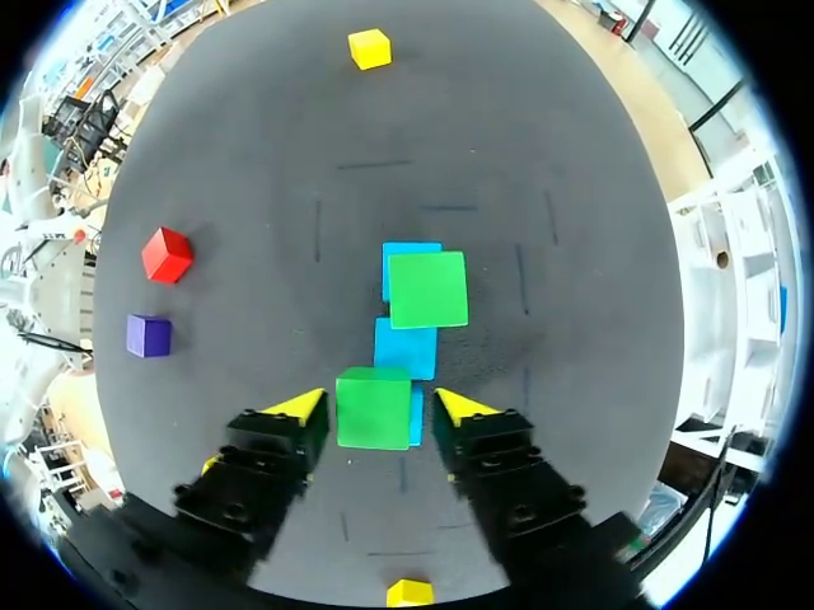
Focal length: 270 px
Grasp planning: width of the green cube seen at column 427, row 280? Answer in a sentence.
The green cube seen at column 427, row 280 is roughly 0.029 metres across.
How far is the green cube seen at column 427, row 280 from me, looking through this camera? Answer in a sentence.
The z-distance from the camera to the green cube seen at column 427, row 280 is 0.101 metres.
